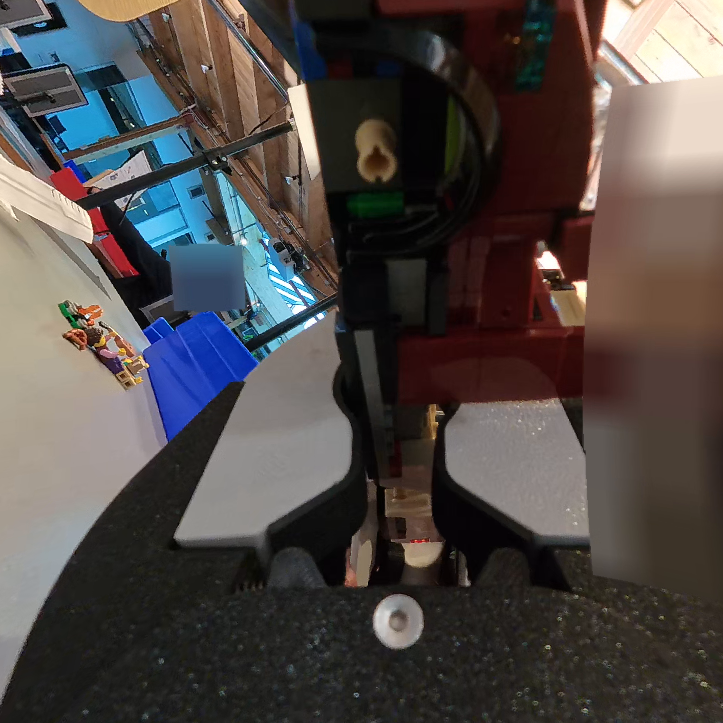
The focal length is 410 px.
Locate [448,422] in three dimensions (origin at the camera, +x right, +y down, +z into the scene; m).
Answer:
(0.019, 0.012, 0.083)

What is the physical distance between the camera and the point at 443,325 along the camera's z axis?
75 mm

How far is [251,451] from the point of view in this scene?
80 mm

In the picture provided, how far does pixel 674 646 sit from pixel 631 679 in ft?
0.034

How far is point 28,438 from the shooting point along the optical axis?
0.172 m

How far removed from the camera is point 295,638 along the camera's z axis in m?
0.051

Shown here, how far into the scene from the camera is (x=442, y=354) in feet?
0.254

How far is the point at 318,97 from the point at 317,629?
0.070 meters

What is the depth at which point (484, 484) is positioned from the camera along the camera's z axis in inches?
2.74

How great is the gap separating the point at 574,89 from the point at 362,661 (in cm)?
7.8

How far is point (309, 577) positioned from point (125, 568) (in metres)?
0.027

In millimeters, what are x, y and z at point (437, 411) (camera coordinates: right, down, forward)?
(19, 12, 98)

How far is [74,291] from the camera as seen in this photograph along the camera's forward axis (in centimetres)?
42.5

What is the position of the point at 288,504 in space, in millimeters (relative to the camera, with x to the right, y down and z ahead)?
(-11, 23, 70)

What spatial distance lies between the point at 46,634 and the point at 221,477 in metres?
0.027

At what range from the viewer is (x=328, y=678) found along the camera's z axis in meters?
0.048

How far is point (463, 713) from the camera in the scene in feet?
0.143
